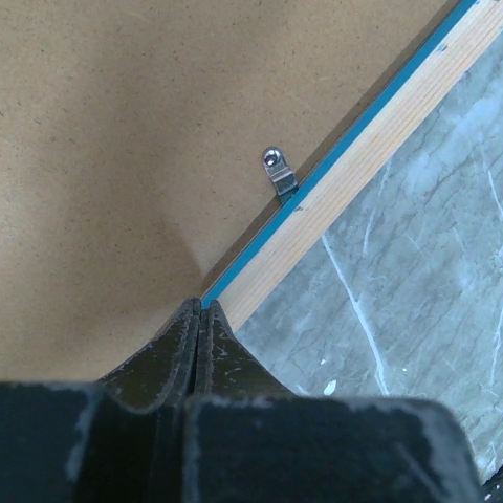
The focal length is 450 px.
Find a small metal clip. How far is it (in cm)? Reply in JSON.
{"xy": [281, 175], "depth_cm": 15.2}
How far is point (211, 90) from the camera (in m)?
0.140
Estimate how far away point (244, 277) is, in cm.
15.1
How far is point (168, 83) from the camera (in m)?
0.136
